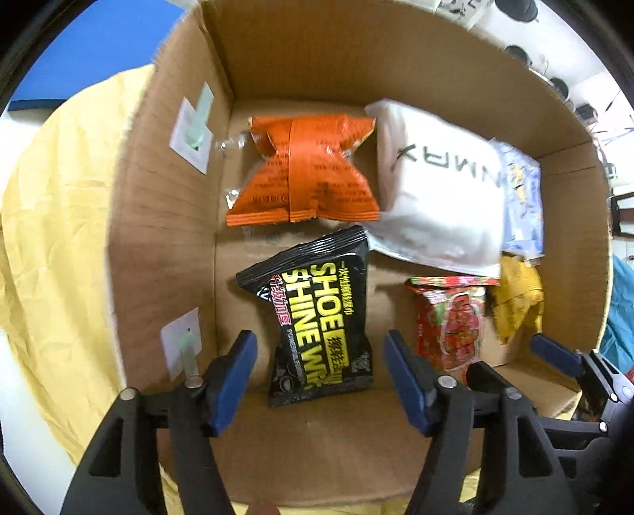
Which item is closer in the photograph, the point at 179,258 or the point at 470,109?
the point at 179,258

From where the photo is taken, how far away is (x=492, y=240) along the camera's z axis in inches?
5.54

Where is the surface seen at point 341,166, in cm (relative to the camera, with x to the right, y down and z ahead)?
(1.2, -5.2, 11.5)

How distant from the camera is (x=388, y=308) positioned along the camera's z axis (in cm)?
17.8

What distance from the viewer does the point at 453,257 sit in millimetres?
150

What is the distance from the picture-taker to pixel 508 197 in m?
0.14

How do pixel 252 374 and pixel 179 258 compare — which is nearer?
pixel 179 258

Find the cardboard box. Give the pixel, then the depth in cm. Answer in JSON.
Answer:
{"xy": [167, 222], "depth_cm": 9.6}

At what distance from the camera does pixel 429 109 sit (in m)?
0.15

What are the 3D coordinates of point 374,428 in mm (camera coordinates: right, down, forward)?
(37, 106, 134)

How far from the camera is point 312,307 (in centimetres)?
14.5

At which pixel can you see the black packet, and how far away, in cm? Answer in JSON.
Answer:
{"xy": [317, 317], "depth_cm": 14.7}

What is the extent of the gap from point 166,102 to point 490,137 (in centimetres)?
25.9

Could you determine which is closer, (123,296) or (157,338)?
(123,296)

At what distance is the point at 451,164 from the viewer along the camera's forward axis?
4.87 inches

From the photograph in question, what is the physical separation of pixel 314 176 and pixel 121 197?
3.47 inches

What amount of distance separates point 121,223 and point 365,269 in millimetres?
133

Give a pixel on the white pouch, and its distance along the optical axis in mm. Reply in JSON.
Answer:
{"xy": [440, 198], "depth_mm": 126}

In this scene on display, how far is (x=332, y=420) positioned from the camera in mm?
144

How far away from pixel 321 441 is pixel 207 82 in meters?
0.23
